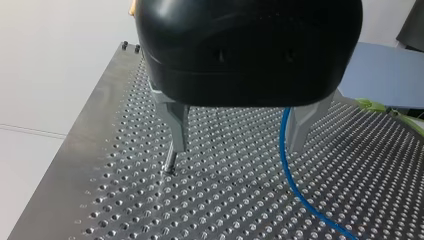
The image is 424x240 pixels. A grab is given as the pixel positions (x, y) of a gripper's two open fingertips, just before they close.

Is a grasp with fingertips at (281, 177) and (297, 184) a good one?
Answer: No

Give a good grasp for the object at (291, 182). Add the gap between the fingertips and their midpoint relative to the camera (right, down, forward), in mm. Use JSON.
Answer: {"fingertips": [[282, 188], [299, 185]], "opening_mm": 33, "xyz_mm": [107, 81, 431]}

